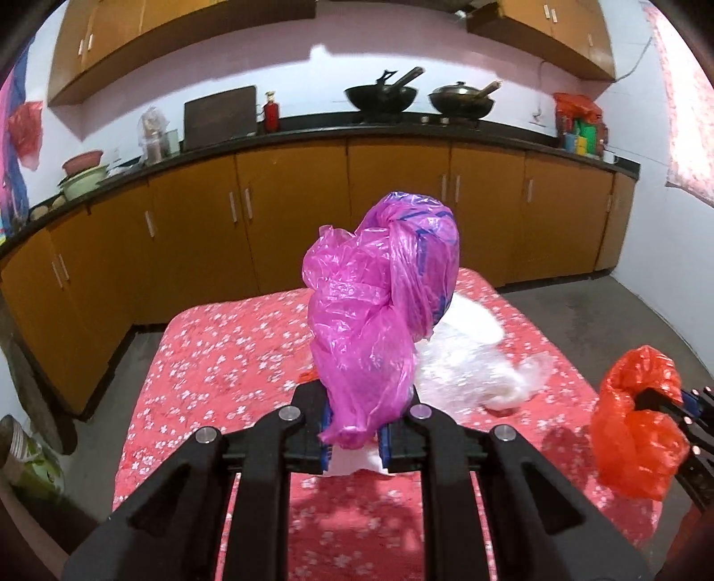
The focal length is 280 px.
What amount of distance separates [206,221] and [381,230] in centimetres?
96.9

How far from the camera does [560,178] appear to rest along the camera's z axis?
963 mm

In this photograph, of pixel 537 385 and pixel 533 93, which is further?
pixel 533 93

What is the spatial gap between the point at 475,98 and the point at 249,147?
95.4 cm

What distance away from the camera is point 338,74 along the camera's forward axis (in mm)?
1099

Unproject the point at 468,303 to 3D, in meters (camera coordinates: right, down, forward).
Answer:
(0.125, 0.014, 0.291)

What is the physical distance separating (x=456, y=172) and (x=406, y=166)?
20.5cm

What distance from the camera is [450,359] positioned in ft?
0.67

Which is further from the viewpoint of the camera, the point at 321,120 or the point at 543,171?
the point at 321,120

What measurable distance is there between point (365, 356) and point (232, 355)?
295 mm

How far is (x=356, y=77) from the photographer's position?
44.05 inches

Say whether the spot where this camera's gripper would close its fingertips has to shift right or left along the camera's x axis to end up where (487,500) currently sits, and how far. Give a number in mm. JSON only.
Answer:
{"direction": "right", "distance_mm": 37}

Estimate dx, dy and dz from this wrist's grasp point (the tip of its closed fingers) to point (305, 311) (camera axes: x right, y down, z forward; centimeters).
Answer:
(-7.5, -0.5, 26.6)

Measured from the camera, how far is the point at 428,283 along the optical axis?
109mm

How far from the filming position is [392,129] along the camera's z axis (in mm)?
807

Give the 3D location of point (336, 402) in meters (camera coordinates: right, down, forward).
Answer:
(-0.006, 0.034, 0.079)

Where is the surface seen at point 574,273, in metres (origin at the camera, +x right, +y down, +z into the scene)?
(1.340, -0.106, 1.294)

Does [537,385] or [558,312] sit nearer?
[537,385]

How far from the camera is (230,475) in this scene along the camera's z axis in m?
0.06

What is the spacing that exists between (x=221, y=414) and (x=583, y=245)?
1.78 meters

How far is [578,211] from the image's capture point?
1.06 metres

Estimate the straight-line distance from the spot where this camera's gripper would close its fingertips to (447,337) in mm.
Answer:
117

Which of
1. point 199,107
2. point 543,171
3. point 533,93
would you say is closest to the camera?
point 543,171

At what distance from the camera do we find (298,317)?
388 mm

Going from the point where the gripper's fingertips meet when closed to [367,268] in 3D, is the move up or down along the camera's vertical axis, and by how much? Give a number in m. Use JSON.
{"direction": "up", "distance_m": 0.044}

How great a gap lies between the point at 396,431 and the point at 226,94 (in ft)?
5.21

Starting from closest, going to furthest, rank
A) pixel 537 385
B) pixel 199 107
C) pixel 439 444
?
1. pixel 439 444
2. pixel 537 385
3. pixel 199 107
